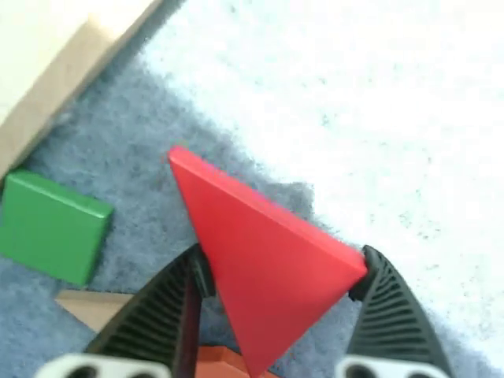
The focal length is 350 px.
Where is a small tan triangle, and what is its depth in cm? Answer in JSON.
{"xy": [93, 307], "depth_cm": 14.2}
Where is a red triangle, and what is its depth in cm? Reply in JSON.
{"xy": [280, 271], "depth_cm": 11.3}
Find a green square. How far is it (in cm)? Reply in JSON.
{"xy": [53, 227], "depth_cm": 12.6}
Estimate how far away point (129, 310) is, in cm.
8.7
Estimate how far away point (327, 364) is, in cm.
16.5
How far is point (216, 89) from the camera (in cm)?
11.4
